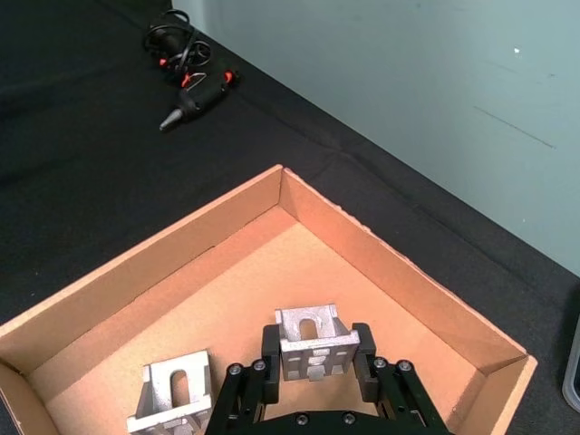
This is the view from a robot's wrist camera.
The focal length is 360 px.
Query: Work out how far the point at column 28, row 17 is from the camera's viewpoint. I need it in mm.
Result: 444
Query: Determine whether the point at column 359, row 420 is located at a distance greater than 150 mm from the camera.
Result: no
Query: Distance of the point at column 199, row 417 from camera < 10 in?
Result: yes
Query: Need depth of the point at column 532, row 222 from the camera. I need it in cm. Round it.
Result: 56
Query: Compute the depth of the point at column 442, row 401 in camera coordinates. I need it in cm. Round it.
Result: 21
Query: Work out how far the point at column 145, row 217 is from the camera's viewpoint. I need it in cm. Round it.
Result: 27
